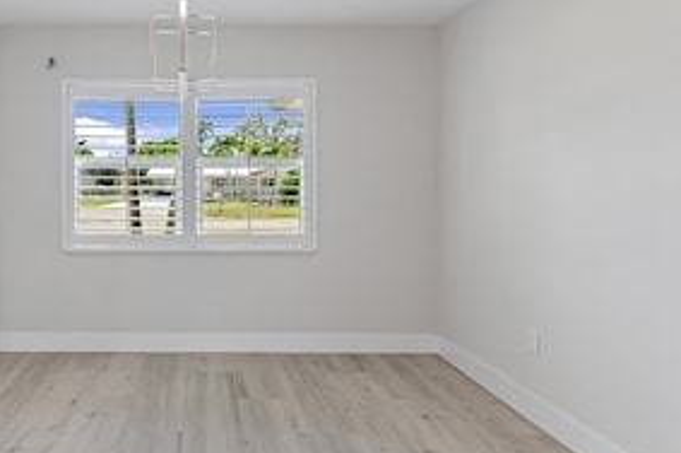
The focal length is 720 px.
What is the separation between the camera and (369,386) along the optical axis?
4.66 metres

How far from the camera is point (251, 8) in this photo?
185 inches

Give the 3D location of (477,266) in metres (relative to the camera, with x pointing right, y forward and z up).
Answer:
(0.83, 4.96, -0.24)

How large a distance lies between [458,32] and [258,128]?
1.55m

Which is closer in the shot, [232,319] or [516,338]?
[516,338]

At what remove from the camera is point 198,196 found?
530 centimetres

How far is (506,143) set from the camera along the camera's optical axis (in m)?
4.54

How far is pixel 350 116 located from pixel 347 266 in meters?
1.11

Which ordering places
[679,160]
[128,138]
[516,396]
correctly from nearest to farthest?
[679,160]
[516,396]
[128,138]

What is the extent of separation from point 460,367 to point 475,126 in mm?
1626

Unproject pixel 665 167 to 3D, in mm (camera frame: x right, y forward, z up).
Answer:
(1210, 3098, 239)

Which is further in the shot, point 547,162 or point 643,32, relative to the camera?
point 547,162

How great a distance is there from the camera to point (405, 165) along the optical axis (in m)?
5.56

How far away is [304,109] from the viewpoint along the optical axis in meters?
5.41

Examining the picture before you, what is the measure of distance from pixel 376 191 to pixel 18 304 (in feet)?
9.19

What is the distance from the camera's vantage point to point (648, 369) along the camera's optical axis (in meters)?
3.21

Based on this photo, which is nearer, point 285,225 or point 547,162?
point 547,162

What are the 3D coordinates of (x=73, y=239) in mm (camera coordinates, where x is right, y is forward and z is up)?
(-1984, 5084, -104)

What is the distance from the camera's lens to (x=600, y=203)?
3564 mm

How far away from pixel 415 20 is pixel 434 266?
181 cm

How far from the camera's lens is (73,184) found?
507 centimetres

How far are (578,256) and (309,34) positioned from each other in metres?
2.62

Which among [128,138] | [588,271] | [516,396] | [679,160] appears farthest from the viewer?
[128,138]
